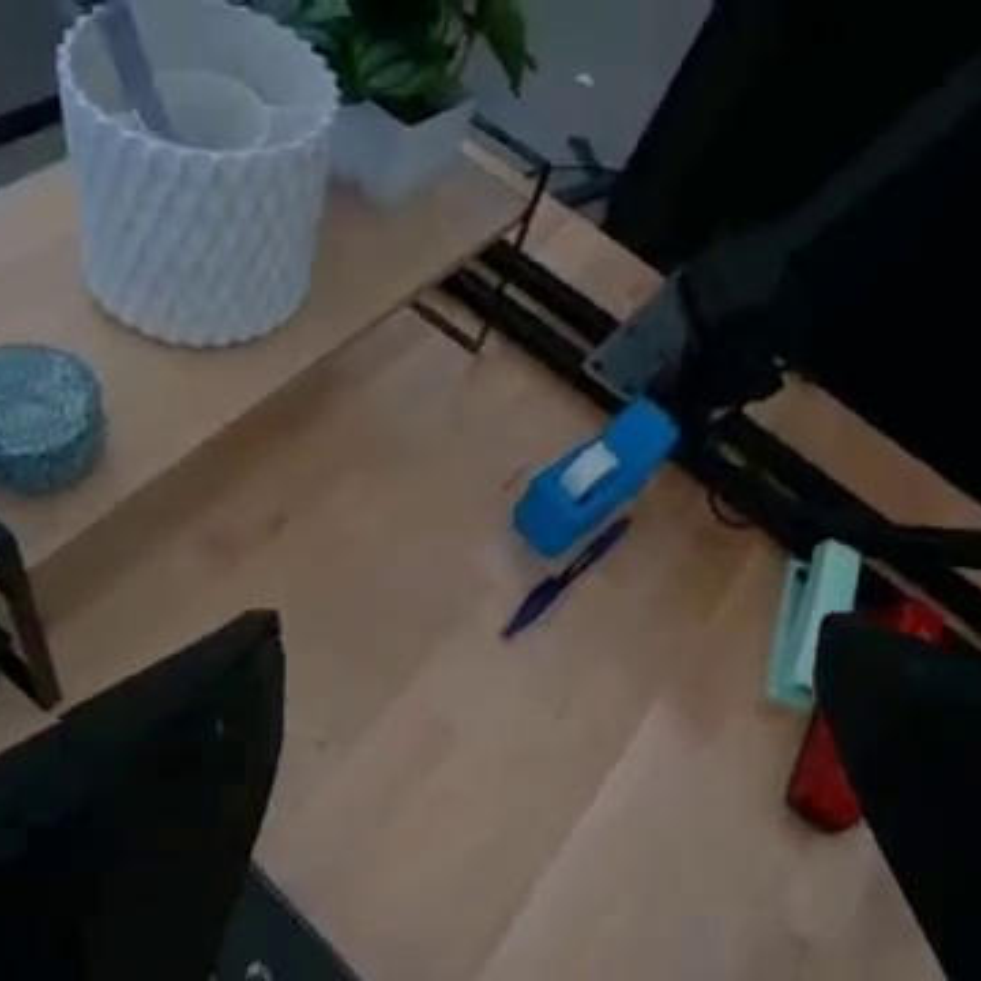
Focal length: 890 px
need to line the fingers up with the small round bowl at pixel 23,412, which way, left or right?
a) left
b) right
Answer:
a) left
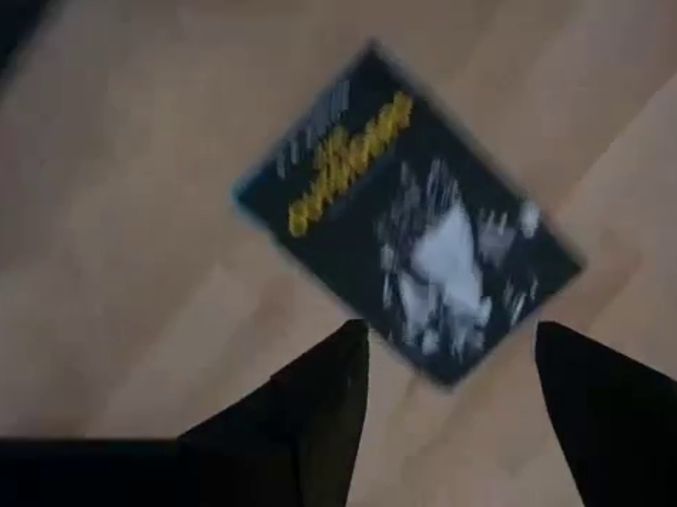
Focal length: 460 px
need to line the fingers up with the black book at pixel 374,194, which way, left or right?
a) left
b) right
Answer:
a) left
